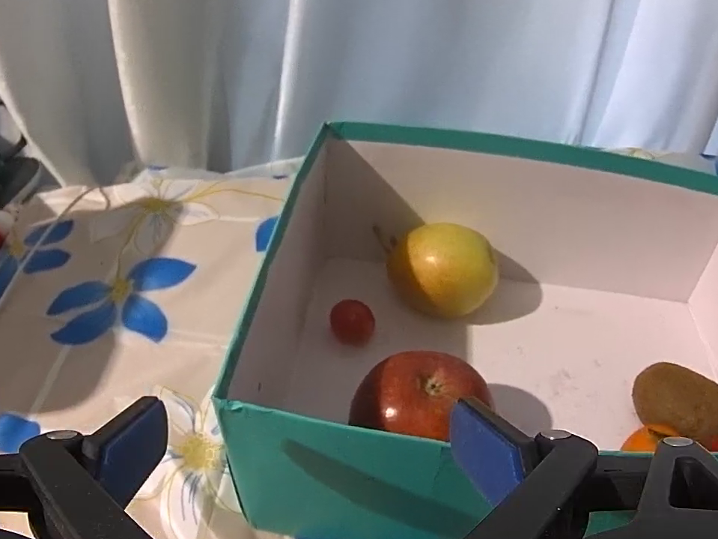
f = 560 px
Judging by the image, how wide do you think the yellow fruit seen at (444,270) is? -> Around 6.1 centimetres
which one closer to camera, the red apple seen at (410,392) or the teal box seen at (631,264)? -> The red apple
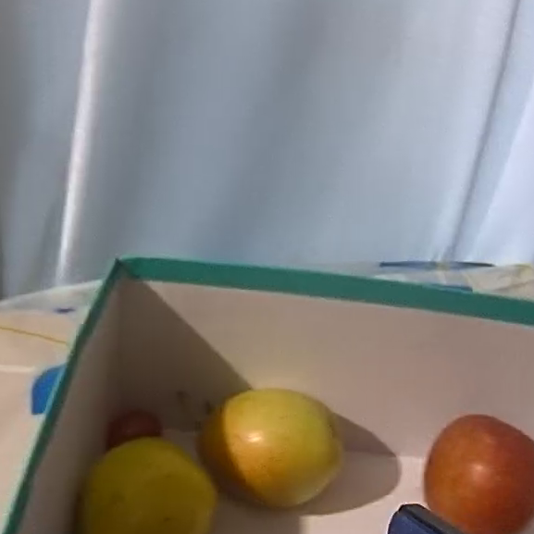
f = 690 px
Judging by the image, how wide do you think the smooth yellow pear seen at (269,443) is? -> Around 6.3 centimetres
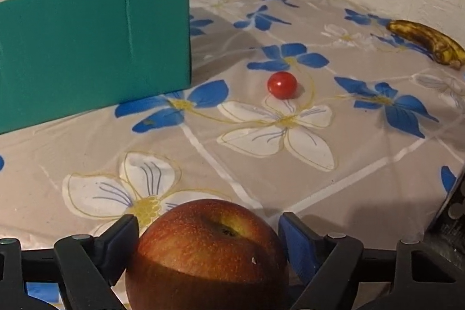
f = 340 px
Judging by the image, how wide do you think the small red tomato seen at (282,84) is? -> Around 2.7 centimetres
